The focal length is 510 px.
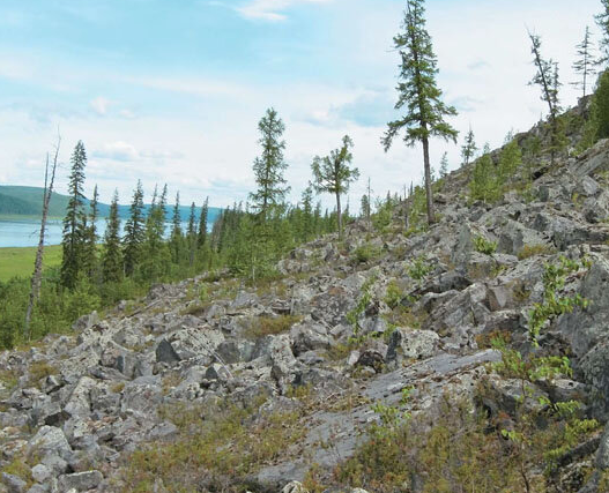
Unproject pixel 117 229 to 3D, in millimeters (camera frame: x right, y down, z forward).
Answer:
(-22975, -2164, 62375)

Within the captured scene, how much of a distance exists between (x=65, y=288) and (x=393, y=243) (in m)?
36.7

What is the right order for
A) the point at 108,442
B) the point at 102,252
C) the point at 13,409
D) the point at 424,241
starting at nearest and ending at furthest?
1. the point at 108,442
2. the point at 13,409
3. the point at 424,241
4. the point at 102,252

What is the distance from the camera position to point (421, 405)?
7.36m

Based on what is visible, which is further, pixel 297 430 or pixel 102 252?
pixel 102 252

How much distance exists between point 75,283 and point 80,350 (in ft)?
123

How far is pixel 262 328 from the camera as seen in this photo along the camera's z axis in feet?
51.2

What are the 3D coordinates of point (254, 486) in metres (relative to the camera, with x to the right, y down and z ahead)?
(-0.65, 3.12, 6.77)

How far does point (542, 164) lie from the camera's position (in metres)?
35.9

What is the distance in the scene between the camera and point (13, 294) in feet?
201

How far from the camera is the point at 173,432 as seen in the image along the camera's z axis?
9637 mm

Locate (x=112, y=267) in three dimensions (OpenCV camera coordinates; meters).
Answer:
(-23.14, 2.47, 61.56)

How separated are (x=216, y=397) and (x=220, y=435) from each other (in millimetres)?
1823

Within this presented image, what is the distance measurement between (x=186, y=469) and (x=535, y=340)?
554 centimetres

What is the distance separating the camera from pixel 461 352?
912 centimetres

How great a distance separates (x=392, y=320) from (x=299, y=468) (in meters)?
5.71

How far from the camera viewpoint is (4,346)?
36.9 metres

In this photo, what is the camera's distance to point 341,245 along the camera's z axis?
3484cm

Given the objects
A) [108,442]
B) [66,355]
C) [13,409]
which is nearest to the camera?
[108,442]

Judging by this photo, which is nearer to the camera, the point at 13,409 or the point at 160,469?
the point at 160,469

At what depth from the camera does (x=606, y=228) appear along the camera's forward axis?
39.4 ft

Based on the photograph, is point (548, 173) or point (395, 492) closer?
point (395, 492)

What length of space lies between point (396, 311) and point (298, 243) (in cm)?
4902
